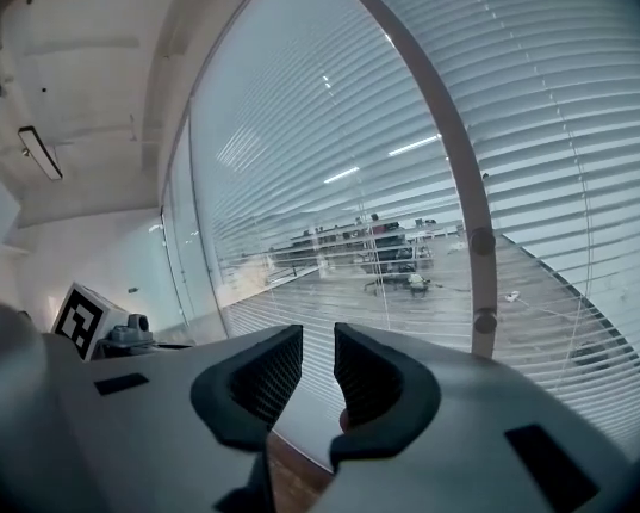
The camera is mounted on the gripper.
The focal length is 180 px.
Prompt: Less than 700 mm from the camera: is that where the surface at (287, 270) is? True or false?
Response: true

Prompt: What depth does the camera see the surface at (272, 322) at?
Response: about 60.2 cm

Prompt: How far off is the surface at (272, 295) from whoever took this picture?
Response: about 56.3 cm

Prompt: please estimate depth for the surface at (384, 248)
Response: about 30.5 cm

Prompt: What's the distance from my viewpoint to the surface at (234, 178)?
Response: about 57.9 cm

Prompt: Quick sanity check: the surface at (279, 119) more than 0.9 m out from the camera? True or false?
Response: false

